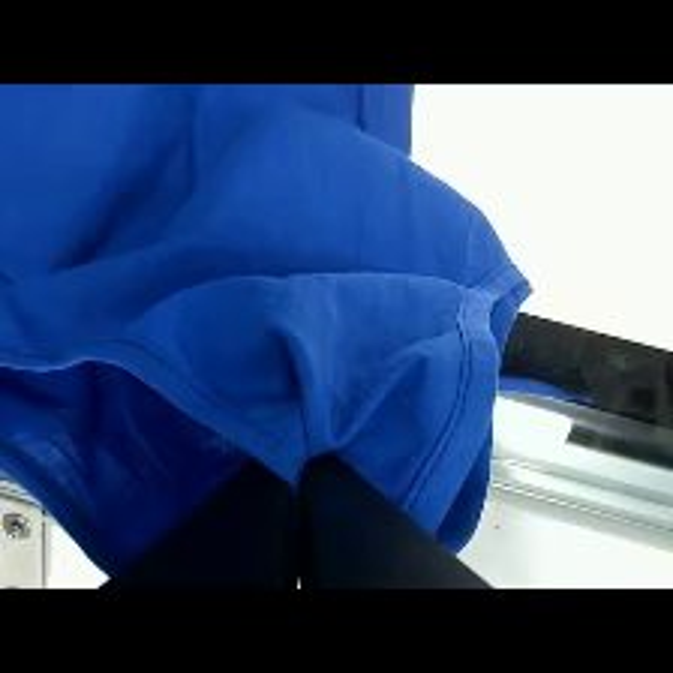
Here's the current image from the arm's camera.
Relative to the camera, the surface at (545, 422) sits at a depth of 359 millimetres.
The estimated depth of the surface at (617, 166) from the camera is 291 millimetres.
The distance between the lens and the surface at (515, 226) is 311 millimetres.
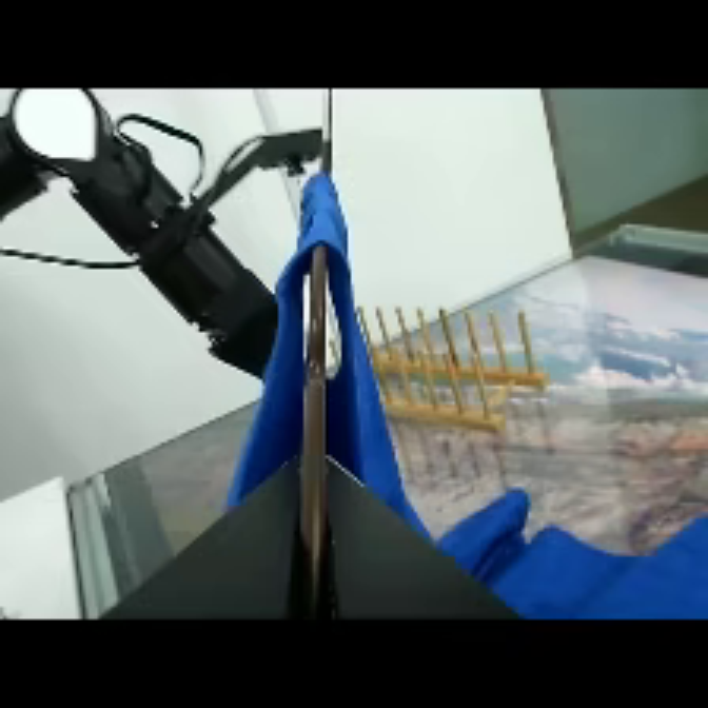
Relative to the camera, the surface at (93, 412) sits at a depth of 1264 millimetres.
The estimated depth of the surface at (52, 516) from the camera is 1018 millimetres.
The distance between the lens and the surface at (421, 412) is 988 millimetres.
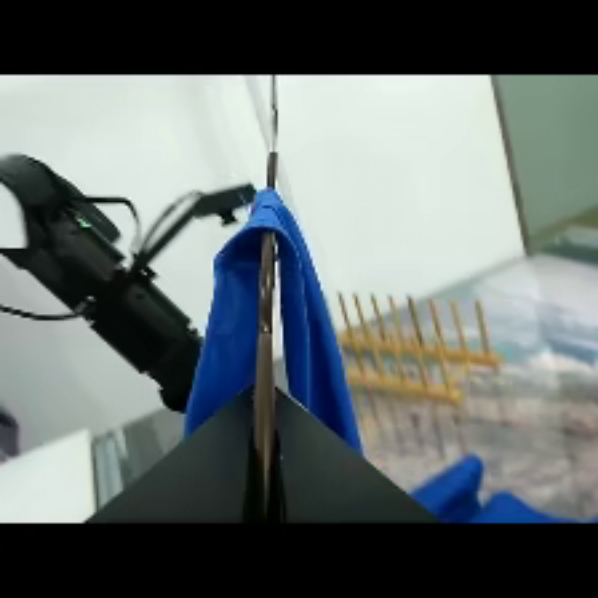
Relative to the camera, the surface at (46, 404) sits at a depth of 1315 millimetres.
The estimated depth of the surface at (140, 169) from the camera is 1146 millimetres.
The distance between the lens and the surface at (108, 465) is 1014 millimetres.
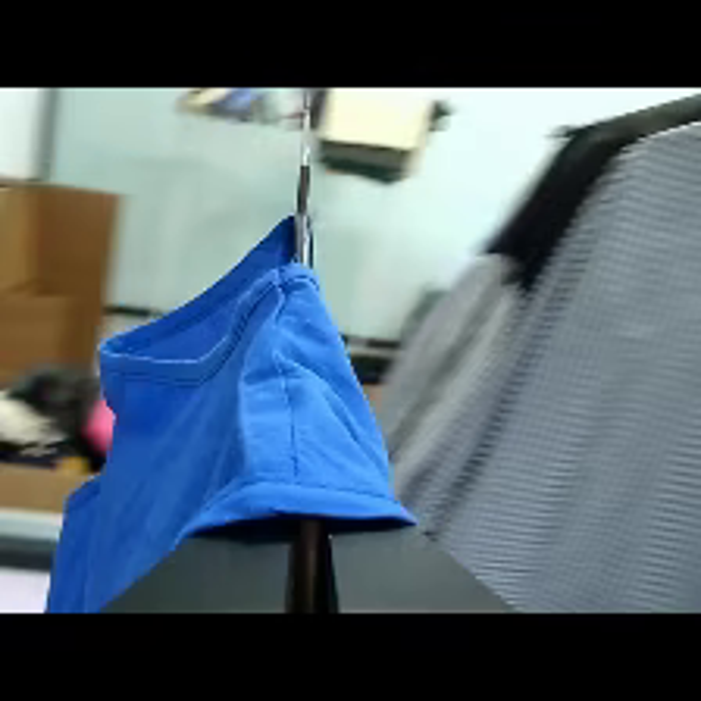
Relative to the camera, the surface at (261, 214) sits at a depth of 3636 millimetres.
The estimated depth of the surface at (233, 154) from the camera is 3564 millimetres.
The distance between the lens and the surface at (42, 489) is 1635 millimetres.
